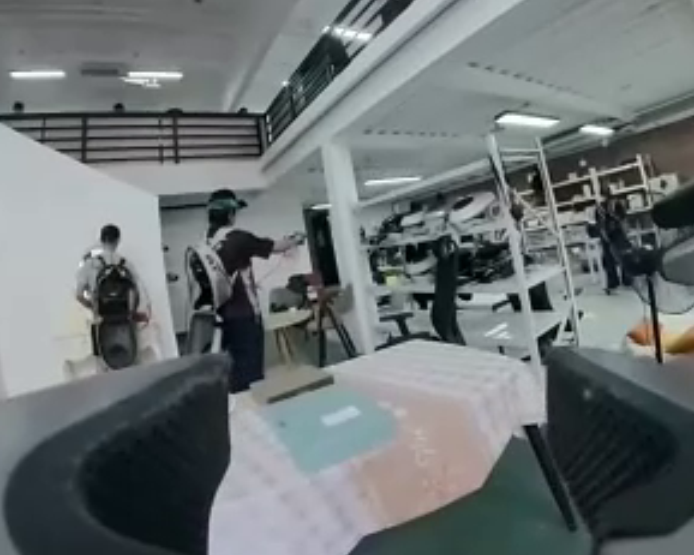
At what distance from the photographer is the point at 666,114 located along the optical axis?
4.353 meters

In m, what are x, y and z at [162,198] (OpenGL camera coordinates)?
(-2.871, 1.096, -5.272)

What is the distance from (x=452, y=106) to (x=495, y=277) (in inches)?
100.75

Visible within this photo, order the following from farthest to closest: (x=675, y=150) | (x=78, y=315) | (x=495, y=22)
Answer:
(x=675, y=150)
(x=78, y=315)
(x=495, y=22)

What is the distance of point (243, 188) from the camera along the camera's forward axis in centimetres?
575.2

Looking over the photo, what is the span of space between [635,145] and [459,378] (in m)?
6.821

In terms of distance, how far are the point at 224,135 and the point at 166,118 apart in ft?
3.215

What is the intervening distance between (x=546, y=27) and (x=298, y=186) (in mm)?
5747

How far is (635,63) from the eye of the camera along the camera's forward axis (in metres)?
2.881

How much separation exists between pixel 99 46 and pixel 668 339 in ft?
32.601

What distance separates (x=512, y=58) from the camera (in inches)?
106.11

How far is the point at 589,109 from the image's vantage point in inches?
163.20

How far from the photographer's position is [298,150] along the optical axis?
446.7cm

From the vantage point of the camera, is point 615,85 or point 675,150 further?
point 675,150

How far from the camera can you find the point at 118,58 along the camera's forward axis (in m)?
6.441

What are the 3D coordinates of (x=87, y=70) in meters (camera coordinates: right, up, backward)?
(-5.799, 4.013, -6.195)

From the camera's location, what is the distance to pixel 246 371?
251.9 centimetres

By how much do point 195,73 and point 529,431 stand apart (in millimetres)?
9510

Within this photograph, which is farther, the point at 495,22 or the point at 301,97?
the point at 301,97

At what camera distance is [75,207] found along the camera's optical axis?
3356mm

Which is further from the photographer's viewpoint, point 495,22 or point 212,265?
point 212,265

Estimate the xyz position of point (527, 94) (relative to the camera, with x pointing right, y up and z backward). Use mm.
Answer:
(1998, 1960, -3314)

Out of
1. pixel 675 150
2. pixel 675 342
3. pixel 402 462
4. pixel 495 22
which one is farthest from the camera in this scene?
pixel 675 150
